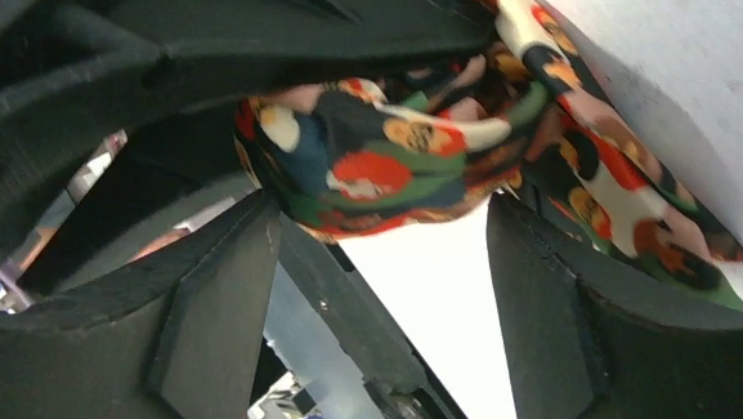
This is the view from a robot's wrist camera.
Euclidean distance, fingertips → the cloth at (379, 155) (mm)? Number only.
37
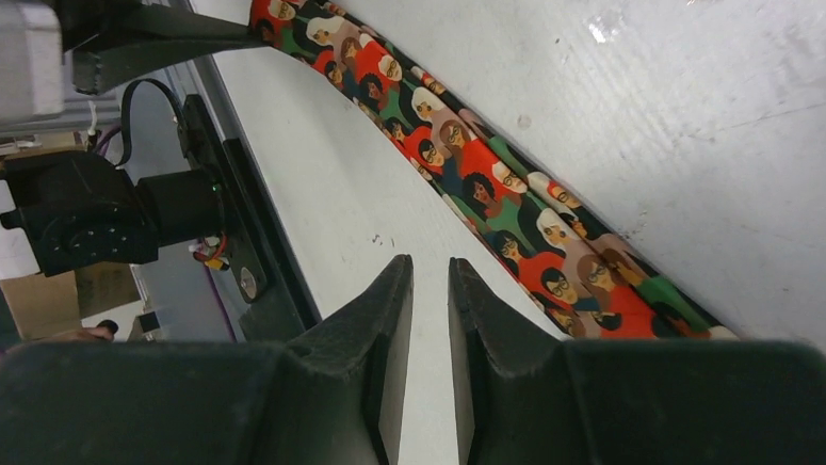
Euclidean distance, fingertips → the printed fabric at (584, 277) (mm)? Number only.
68
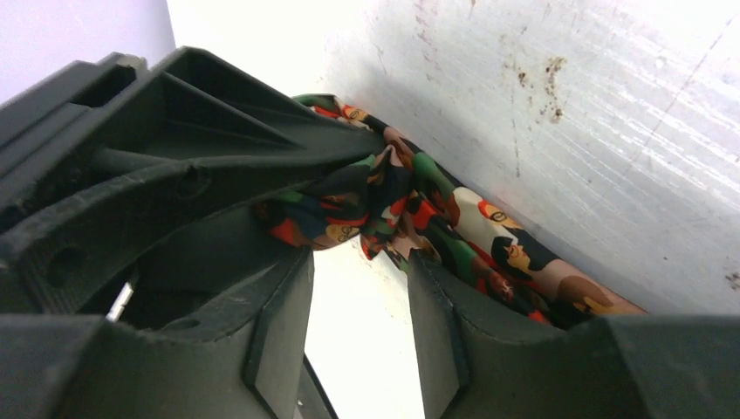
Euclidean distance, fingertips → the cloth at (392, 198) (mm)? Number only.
27
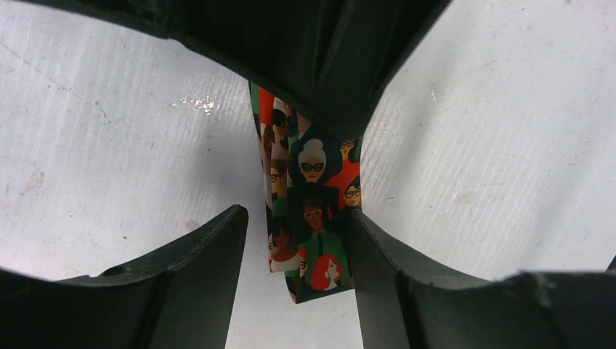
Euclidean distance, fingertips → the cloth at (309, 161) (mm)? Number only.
30
